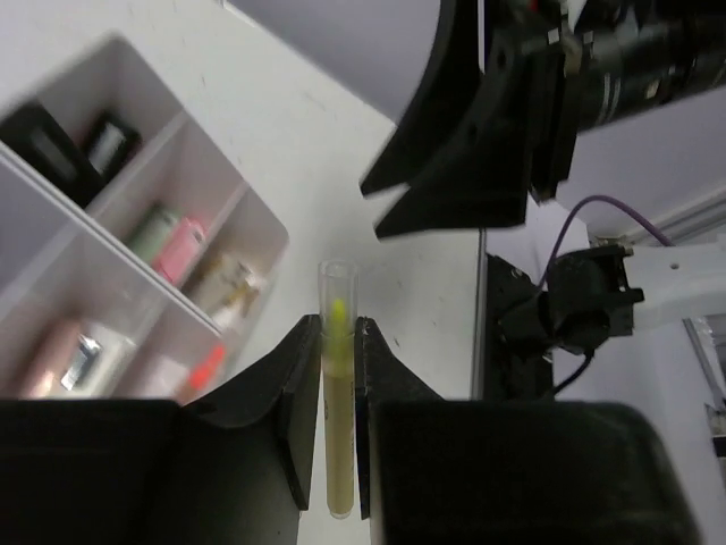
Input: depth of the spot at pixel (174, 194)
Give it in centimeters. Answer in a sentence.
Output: That's 33 cm.
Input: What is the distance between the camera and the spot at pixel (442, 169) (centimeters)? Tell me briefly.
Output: 22 cm from the camera.
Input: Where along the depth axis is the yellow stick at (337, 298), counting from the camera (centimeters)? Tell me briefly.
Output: About 14 cm from the camera.
